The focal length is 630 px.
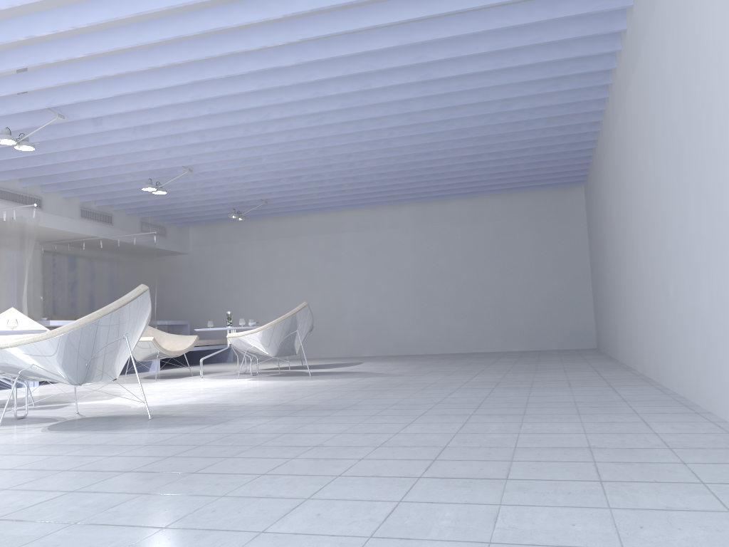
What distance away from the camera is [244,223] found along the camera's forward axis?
11.5 meters

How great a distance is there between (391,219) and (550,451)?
343 inches

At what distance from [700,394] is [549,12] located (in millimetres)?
2654

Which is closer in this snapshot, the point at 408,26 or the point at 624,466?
the point at 624,466

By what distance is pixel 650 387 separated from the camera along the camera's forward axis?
3.95 meters

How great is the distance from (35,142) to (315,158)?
3.04 metres

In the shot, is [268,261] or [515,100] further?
[268,261]

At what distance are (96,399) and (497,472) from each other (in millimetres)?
3952

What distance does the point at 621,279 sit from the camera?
5855mm

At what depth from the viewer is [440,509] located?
4.97 ft

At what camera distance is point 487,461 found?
2019 millimetres

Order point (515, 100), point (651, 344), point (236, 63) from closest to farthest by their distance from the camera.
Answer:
point (651, 344) < point (236, 63) < point (515, 100)

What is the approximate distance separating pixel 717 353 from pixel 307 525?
202cm

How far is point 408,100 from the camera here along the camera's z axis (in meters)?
5.93

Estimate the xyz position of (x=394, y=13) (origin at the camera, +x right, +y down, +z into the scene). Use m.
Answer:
(0.20, -1.72, 4.17)

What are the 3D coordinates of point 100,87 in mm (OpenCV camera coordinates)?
(-2188, -1534, 5223)

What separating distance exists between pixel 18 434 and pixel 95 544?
2106 millimetres

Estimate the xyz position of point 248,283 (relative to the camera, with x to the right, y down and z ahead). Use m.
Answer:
(-2.09, 0.17, 11.39)

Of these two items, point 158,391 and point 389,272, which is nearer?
point 158,391

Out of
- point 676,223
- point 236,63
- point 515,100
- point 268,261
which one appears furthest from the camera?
point 268,261

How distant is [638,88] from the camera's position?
13.5ft

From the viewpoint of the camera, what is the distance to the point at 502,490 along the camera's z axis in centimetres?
166

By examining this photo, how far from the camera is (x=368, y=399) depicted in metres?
4.02
